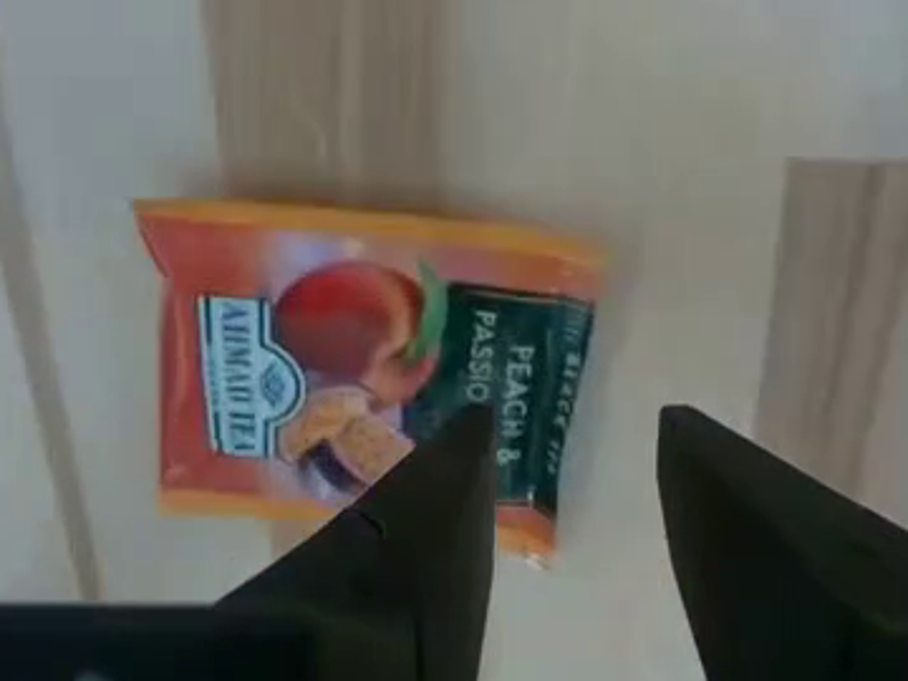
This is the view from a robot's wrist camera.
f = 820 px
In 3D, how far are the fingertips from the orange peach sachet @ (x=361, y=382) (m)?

0.050

